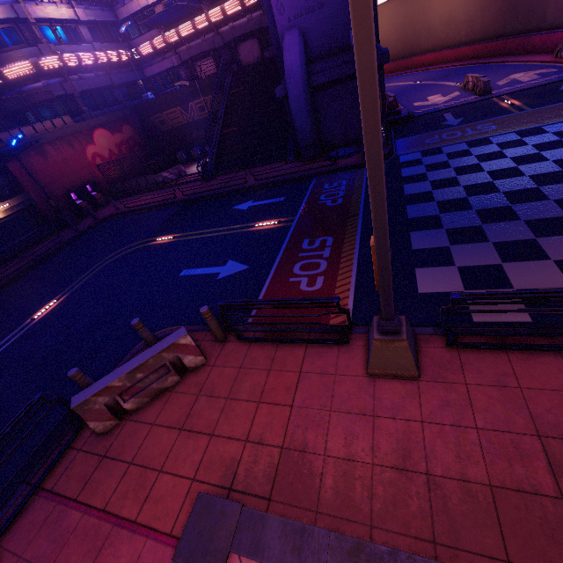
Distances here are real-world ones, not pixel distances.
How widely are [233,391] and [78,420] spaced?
3.69 metres

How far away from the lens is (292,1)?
1398cm

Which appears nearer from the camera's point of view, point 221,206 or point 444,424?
point 444,424

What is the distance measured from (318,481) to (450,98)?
974 inches

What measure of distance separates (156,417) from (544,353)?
23.2 ft

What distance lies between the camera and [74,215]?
71.4 ft

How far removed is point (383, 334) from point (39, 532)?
6.53 meters

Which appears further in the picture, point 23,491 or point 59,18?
point 59,18

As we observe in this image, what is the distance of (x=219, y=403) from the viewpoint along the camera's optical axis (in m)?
5.55

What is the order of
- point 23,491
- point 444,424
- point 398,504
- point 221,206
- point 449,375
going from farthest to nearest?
point 221,206 > point 23,491 > point 449,375 > point 444,424 > point 398,504

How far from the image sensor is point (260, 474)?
4.35 metres

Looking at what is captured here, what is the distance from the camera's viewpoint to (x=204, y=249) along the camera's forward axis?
38.8 ft

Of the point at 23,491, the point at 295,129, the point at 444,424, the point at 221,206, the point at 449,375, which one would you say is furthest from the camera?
the point at 295,129

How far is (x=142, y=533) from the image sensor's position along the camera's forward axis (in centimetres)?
418

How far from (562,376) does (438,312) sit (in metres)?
2.11

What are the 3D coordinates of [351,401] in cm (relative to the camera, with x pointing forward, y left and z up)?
(483, -120, -206)

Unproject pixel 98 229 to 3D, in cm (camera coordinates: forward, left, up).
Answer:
(1922, 1246, 357)

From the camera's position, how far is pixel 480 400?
4.28 meters

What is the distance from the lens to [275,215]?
492 inches

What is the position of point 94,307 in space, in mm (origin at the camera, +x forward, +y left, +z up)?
(10570, 7019, -974)

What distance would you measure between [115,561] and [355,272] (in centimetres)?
722

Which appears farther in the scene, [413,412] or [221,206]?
[221,206]

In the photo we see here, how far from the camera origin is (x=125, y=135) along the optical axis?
2730cm
